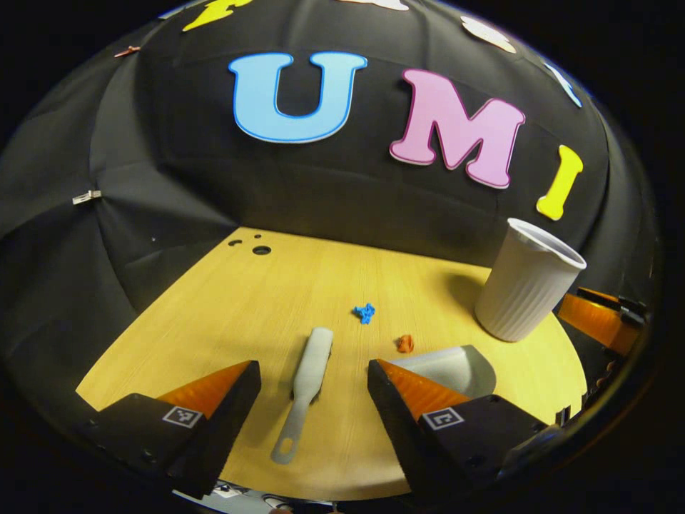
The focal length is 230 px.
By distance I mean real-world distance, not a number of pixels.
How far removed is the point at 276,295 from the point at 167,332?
9.56 inches

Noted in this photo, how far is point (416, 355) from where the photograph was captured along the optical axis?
0.355m

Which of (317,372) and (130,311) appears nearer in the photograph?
(317,372)

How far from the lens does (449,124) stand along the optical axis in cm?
44.0

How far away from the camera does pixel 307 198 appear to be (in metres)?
0.608

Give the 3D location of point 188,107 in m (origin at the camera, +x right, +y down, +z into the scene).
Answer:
(-0.414, -0.500, 0.403)

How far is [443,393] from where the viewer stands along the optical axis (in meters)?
0.091

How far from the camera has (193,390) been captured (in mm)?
79

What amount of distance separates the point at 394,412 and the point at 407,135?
0.595 m

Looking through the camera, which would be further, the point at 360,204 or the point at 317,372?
the point at 360,204

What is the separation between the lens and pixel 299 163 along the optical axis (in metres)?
0.542

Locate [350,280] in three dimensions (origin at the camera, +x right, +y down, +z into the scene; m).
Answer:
(0.021, 0.063, 0.549)

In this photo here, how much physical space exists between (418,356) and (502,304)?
227mm

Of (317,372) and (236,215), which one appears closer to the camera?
(317,372)

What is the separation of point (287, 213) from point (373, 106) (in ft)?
1.361

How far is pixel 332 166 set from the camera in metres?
0.545

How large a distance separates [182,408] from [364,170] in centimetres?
60.1

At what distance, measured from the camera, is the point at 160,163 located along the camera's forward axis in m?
0.495

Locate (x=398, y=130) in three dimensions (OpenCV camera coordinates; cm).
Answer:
(15.1, -35.4, 47.6)

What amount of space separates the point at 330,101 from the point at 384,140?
17.3cm

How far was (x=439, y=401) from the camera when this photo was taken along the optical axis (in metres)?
0.084
